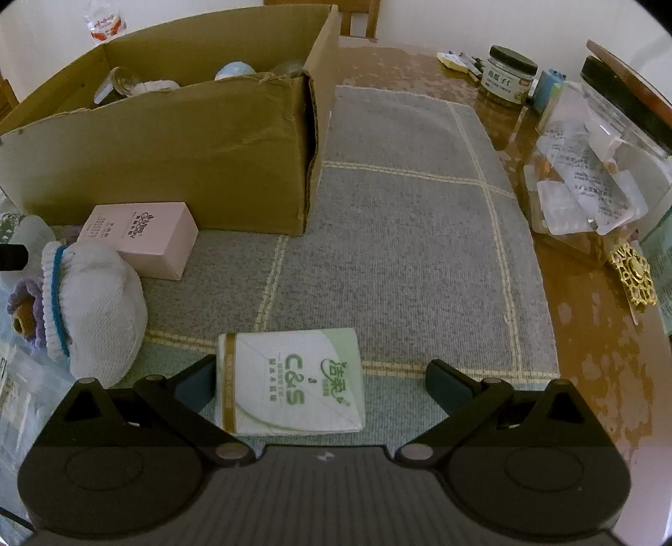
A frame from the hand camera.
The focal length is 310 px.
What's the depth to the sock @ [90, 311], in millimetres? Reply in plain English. The distance from the camera to the sock @ [90, 311] is 112 millimetres.
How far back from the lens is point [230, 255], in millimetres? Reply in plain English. Looking through the camera, point [230, 255] is about 176 millimetres away.
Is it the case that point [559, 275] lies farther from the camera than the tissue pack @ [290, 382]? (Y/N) Y
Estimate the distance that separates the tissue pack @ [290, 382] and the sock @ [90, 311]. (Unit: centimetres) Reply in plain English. Between the tissue pack @ [290, 382] and the sock @ [90, 311], the distance is 9.9 centimetres.
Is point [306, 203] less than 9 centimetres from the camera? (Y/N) N
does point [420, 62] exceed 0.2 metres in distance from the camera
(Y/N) Y
